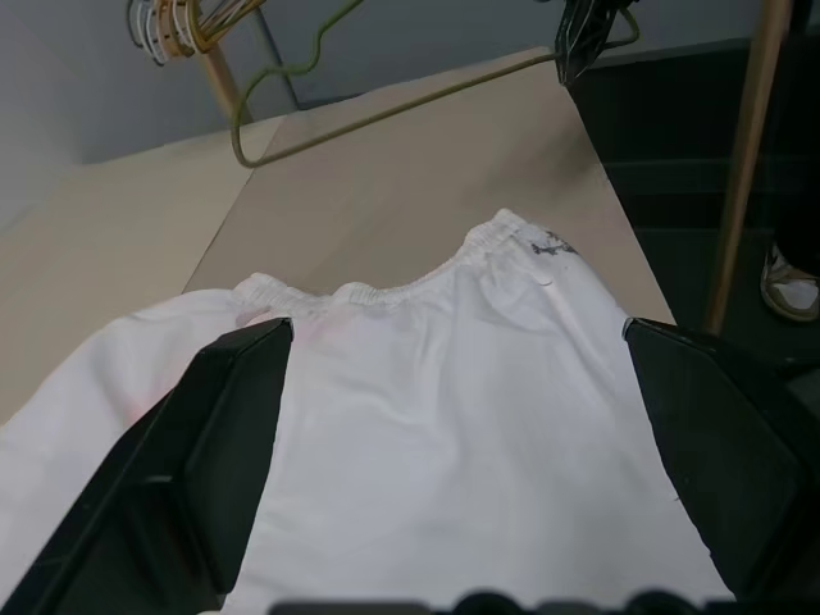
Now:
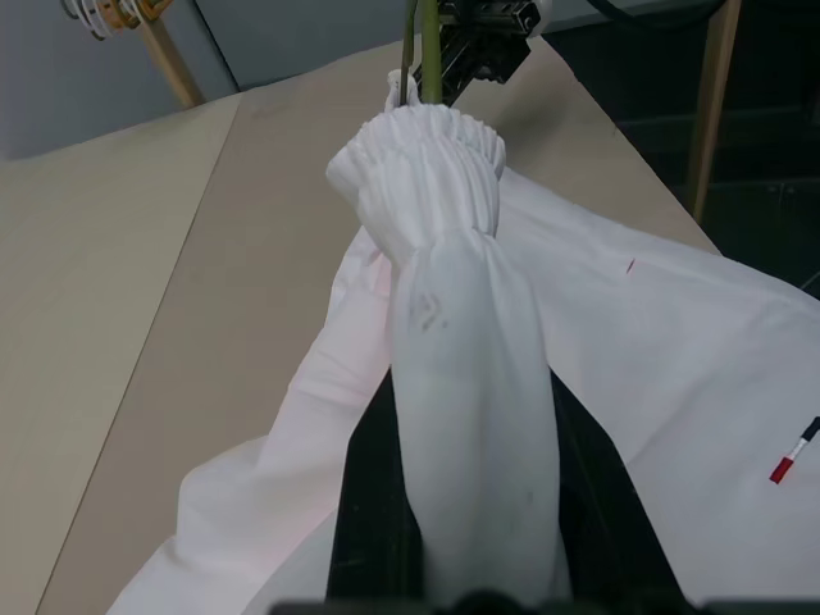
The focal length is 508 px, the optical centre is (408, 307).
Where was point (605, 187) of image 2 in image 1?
[579, 236]
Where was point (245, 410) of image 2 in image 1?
hidden
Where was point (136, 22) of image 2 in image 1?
[191, 52]
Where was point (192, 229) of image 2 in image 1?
[212, 242]
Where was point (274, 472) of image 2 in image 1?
hidden
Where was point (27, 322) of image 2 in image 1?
[61, 311]
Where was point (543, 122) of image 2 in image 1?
[541, 167]
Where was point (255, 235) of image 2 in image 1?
[263, 252]
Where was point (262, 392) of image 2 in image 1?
hidden
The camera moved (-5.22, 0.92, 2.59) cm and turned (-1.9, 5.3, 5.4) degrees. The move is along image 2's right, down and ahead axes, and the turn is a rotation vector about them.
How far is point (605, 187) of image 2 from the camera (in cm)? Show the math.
In image 1: (579, 236)
Lens distortion: small
Corrected for the turn = (579, 236) rotated by (1.9, -5.3, -5.4) degrees = (521, 207)
Parallax in x = 521 − 605 = -84 px
Pixels from centre = 521 − 408 = 113 px
Depth = (focal length × move right − pixels from centre × move ahead) / parallax = (508 × (-5.22) − 113 × 2.59) / (-84) = (-2651.76 − 292.67) / (-84) = -2944.43 / (-84) = 35.1 cm
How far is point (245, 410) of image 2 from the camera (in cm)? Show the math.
In image 1: hidden, so can't triangulate
Depth by eye ≈ 28.0 cm
